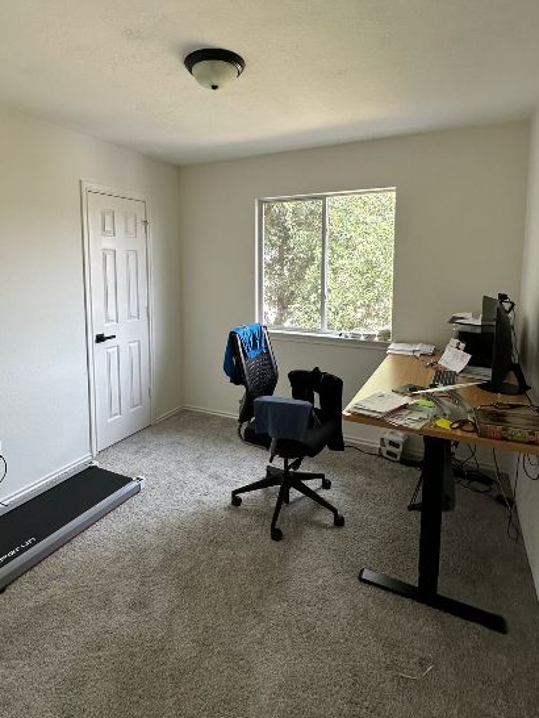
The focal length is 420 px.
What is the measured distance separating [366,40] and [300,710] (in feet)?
8.62

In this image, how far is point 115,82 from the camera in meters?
2.03

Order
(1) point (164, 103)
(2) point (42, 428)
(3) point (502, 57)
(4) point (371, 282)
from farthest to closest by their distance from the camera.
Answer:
(4) point (371, 282)
(2) point (42, 428)
(1) point (164, 103)
(3) point (502, 57)

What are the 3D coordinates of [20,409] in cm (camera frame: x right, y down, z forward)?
(-169, 32, 280)

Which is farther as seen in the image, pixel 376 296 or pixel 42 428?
pixel 376 296

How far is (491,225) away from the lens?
118 inches

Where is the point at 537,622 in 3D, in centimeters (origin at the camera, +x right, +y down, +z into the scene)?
(114, 110, 202)

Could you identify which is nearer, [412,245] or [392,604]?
[392,604]

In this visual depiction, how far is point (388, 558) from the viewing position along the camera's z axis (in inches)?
93.9

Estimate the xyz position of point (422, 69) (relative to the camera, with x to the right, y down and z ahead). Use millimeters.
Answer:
(777, -1480, 1958)

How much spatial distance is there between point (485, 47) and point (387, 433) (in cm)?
264

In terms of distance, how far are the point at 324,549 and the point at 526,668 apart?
935 mm

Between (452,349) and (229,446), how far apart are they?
6.38 ft

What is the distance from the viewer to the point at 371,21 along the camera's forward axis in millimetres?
1530

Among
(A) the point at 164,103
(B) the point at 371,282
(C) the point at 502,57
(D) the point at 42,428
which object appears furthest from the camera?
(B) the point at 371,282

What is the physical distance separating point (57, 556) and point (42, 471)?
866 mm

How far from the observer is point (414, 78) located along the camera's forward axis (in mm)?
2061

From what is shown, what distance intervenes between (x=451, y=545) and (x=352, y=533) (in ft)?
1.73

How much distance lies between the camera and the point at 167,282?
13.3ft

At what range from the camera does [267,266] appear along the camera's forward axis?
12.8 feet

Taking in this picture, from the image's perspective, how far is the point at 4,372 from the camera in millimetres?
2654

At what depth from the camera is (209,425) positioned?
13.5 ft

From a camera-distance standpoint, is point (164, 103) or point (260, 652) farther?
point (164, 103)
